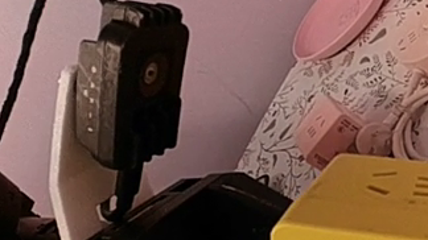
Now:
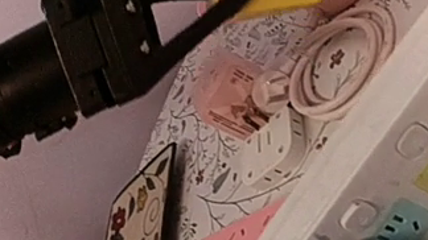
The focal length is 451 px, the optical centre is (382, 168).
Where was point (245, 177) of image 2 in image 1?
hidden
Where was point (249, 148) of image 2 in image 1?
hidden
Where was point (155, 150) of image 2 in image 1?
hidden
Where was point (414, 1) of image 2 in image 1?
out of view
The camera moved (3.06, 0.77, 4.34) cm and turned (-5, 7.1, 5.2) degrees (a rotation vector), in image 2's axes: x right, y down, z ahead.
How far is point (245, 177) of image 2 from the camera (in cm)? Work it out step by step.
Same point in image 1: hidden, so can't triangulate
Depth ~ 37.3 cm
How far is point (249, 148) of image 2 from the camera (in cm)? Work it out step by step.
Same point in image 1: hidden, so can't triangulate
Depth ~ 38.1 cm
